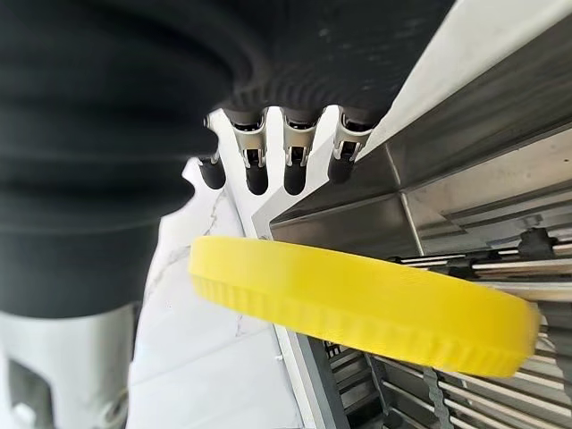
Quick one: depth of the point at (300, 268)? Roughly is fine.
It's 0.10 meters away.
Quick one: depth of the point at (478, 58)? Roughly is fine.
It's 0.10 meters away.
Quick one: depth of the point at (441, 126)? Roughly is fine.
It's 0.17 meters away.
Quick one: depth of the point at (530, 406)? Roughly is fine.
It's 0.17 meters away.
